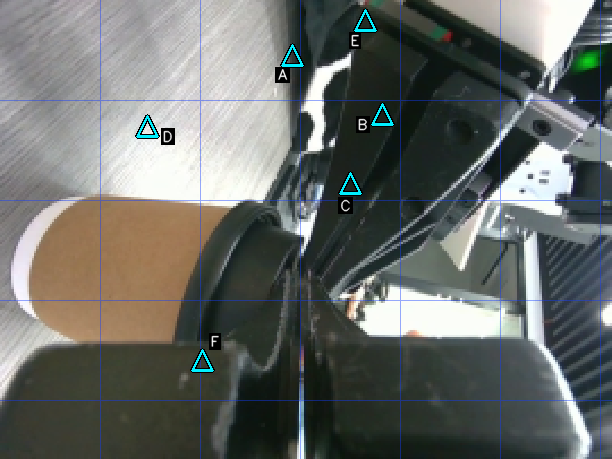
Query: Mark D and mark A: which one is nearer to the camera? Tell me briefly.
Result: I'd say mark D.
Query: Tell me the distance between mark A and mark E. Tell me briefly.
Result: roughly 32.4 centimetres
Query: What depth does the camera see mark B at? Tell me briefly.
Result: About 12.1 centimetres from the camera.
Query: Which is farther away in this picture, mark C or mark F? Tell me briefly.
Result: Probably mark C.
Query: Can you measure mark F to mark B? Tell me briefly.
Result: Around 10.6 centimetres.
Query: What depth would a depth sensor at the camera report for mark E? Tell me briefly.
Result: The camera is 12.0 centimetres from mark E.
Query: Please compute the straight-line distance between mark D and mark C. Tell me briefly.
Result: It comes to 13.4 centimetres.
